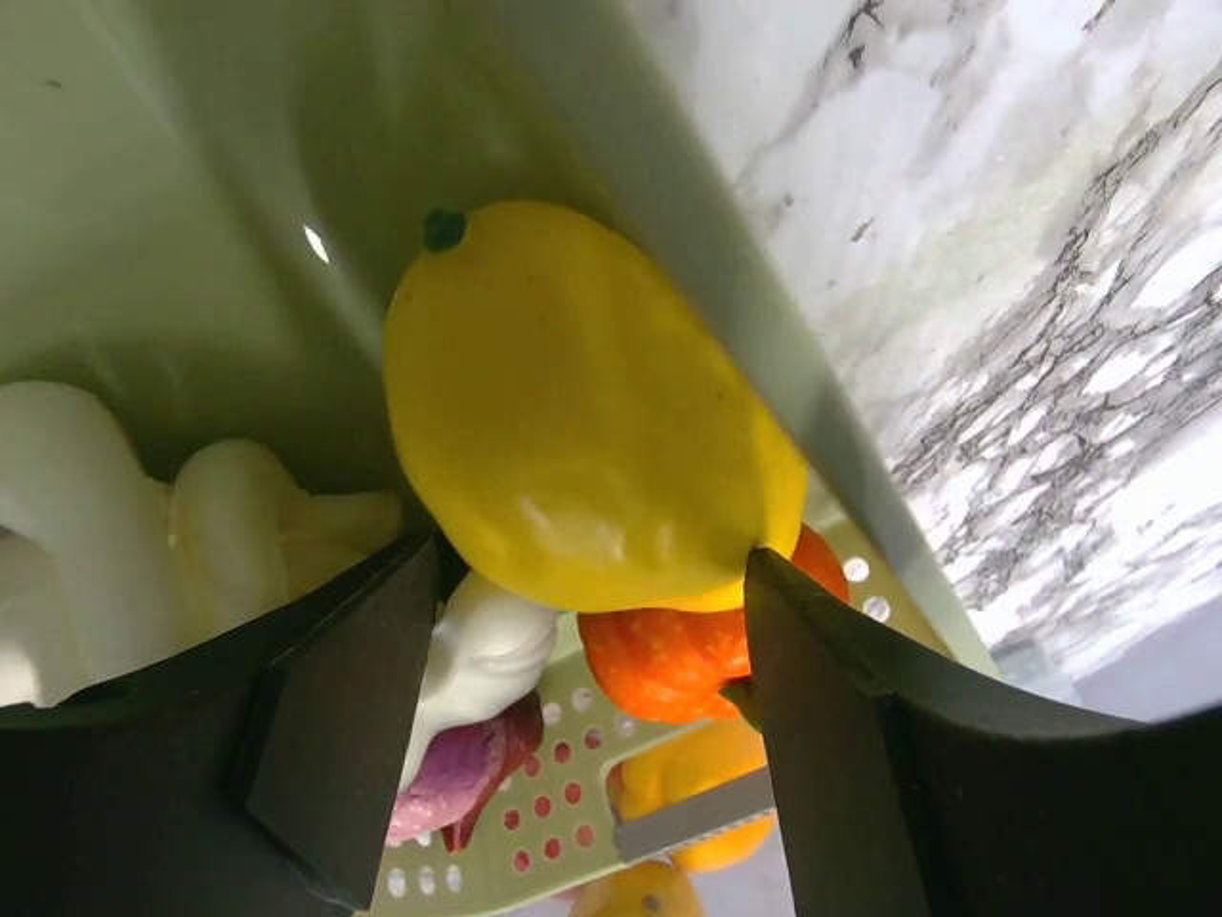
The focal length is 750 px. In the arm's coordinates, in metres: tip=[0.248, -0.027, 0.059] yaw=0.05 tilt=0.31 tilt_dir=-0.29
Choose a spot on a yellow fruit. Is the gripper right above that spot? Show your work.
Yellow fruit: pixel (587, 444)
Where the gripper would land: (584, 561)
Gap right in the picture: about 0.003 m
Gap up in the picture: about 0.036 m
Picture right, in the arm's axes = (cos(yaw), sin(yaw)) = (cos(0.05), sin(0.05)) = (0.999, 0.050)
Picture up, in the arm's axes = (-sin(yaw), cos(yaw)) = (-0.050, 0.999)
Move = gap right * picture right + gap up * picture up = 0.003 * (0.999, 0.050) + 0.036 * (-0.050, 0.999) = (0.001, 0.036) m
Target = tip + move = (0.248, -0.027) + (0.001, 0.036) = (0.249, 0.009) m
Distance to move = sqrt(0.001^2 + 0.036^2) = 0.036 m
Lined up (within 0.02 m)? 0.036 >= 0.02, so no
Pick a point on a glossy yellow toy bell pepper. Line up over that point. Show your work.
Glossy yellow toy bell pepper: pixel (718, 753)
Where the gripper would land: (584, 561)
Gap right in the picture: about 0.055 m
Gap up in the picture: about -0.232 m
Picture right, in the arm's axes = (cos(yaw), sin(yaw)) = (cos(0.05), sin(0.05)) = (0.999, 0.050)
Picture up, in the arm's axes = (-sin(yaw), cos(yaw)) = (-0.050, 0.999)
Move = gap right * picture right + gap up * picture up = 0.055 * (0.999, 0.050) + (-0.232) * (-0.050, 0.999) = (0.067, -0.229) m
Target = tip + move = (0.248, -0.027) + (0.067, -0.229) = (0.315, -0.256) m
Distance to move = sqrt(0.067^2 + (-0.229)^2) = 0.239 m
Already lined up (within 0.02 m)? 0.239 >= 0.02, so no
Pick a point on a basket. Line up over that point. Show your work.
Basket: pixel (545, 831)
Where the gripper would land: (584, 561)
Gap right in the picture: about -0.027 m
Gap up in the picture: about -0.164 m
Picture right, in the arm's axes = (cos(yaw), sin(yaw)) = (cos(0.05), sin(0.05)) = (0.999, 0.050)
Picture up, in the arm's axes = (-sin(yaw), cos(yaw)) = (-0.050, 0.999)
Move = gap right * picture right + gap up * picture up = -0.027 * (0.999, 0.050) + (-0.164) * (-0.050, 0.999) = (-0.019, -0.165) m
Target = tip + move = (0.248, -0.027) + (-0.019, -0.165) = (0.229, -0.192) m
Distance to move = sqrt((-0.019)^2 + (-0.165)^2) = 0.166 m
Already lined up (within 0.02 m)? 0.166 >= 0.02, so no
